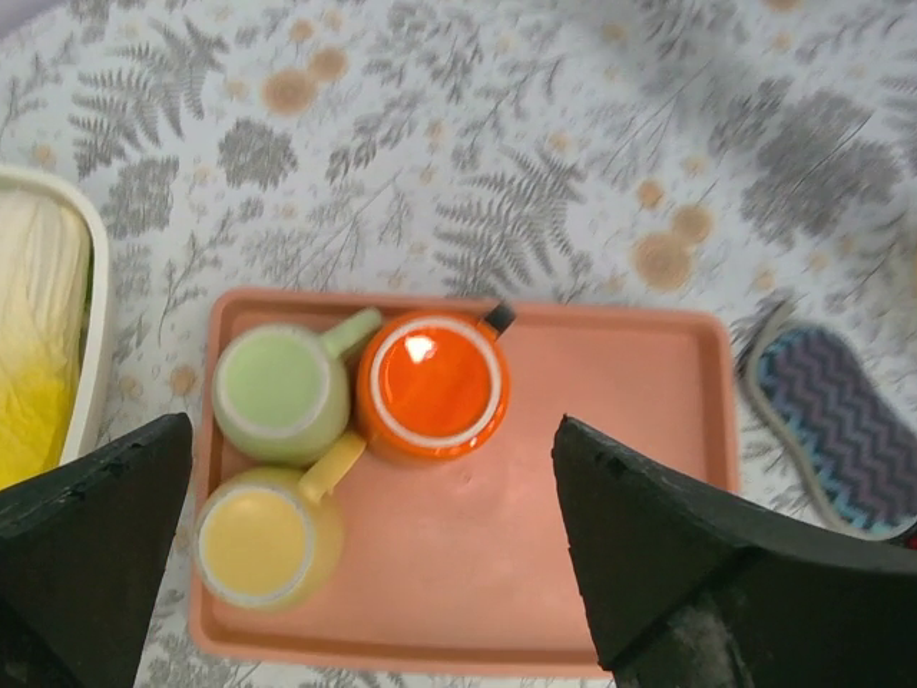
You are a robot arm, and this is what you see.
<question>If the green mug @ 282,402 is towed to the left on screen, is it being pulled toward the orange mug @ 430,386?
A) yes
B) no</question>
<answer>B</answer>
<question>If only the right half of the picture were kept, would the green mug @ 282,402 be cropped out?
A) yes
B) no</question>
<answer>A</answer>
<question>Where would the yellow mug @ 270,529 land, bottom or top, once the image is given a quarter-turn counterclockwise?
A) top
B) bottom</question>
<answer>B</answer>
